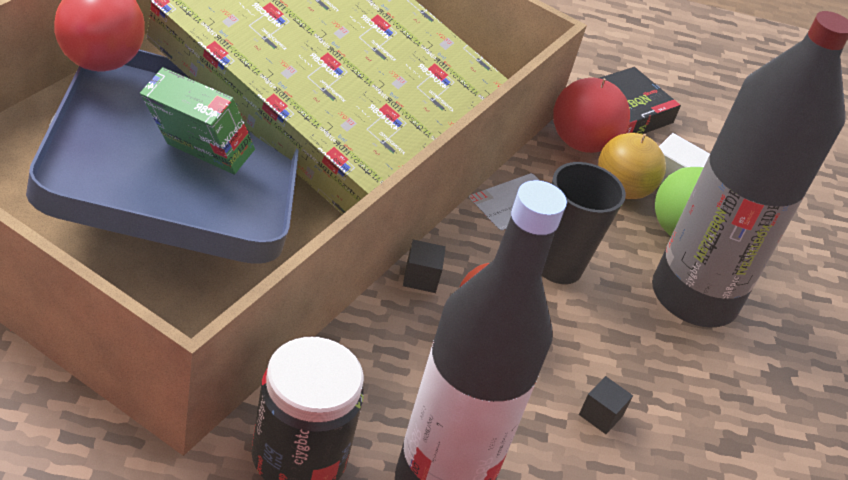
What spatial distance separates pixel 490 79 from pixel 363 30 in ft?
0.435

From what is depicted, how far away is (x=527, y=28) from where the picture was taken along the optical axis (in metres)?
1.236

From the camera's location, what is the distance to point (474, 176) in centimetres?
114.3

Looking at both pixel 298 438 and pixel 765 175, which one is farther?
pixel 765 175

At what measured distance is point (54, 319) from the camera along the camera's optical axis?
2.900 ft

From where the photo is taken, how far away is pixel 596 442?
3.169 feet

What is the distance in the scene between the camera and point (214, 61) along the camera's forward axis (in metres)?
1.070

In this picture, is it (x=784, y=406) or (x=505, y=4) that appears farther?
(x=505, y=4)

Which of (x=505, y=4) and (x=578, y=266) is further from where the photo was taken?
(x=505, y=4)

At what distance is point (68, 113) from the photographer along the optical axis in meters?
1.037

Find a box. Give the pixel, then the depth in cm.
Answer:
(198, 120), 96.4 cm

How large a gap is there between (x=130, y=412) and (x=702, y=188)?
51.7 cm

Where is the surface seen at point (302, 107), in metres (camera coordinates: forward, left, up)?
(1.065, 0.111, 0.121)

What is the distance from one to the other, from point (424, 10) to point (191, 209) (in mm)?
339

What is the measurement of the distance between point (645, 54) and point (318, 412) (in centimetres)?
77.5

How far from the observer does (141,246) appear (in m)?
1.022

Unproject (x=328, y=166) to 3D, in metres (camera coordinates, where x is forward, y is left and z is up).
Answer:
(1.055, 0.086, 0.066)

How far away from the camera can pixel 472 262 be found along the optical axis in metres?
1.092
